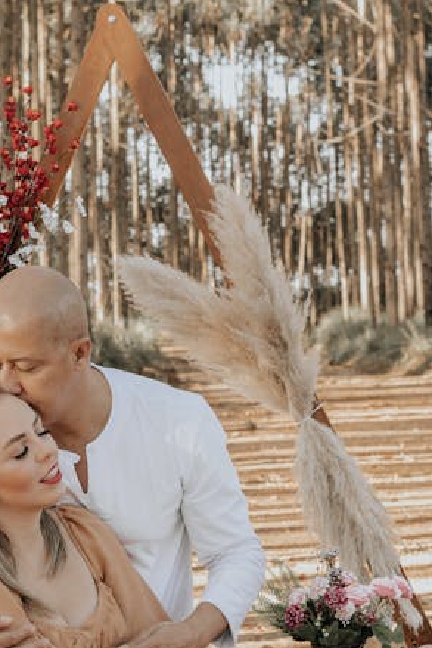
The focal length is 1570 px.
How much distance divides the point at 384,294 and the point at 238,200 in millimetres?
28881

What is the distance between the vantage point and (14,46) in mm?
23260

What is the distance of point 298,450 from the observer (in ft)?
14.7

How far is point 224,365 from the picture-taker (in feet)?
14.7

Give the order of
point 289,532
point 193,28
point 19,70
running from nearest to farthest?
1. point 289,532
2. point 19,70
3. point 193,28

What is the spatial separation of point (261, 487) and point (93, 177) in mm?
16260

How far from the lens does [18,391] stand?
361 cm

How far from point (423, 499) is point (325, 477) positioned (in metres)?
6.53

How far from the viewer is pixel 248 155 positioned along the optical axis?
41.6 m

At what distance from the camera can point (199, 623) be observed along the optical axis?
3.57m

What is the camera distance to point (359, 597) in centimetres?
408

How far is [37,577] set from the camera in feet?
11.3

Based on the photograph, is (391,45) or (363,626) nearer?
(363,626)

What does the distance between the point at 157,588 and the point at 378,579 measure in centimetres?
67

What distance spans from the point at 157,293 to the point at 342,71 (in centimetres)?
3026

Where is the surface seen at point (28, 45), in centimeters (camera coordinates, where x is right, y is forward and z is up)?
(-288, 2421, 429)

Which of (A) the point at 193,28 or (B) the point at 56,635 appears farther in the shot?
(A) the point at 193,28

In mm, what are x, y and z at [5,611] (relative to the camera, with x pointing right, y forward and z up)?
(-446, 3283, -608)

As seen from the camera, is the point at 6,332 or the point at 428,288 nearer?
the point at 6,332

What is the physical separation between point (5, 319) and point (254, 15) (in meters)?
34.1

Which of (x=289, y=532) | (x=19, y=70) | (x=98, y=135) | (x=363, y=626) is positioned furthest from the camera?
(x=98, y=135)

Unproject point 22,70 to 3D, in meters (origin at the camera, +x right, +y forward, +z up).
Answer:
(-2.89, 23.55, 3.80)

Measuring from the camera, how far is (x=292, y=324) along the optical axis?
4458mm
